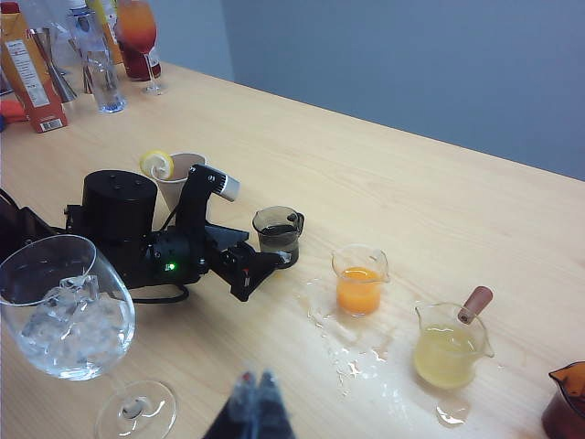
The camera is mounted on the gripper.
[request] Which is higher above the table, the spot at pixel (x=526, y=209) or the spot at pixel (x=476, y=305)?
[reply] The spot at pixel (x=476, y=305).
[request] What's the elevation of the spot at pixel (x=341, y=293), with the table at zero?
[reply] 22 mm.
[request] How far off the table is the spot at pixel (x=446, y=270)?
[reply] 0 mm.
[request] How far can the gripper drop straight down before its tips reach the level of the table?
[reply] 296 mm.
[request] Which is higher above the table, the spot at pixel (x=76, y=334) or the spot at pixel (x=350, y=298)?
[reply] The spot at pixel (x=76, y=334).
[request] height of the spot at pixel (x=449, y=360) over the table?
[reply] 21 mm.
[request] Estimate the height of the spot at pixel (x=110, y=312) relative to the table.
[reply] 148 mm.
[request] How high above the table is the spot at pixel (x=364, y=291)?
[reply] 35 mm.
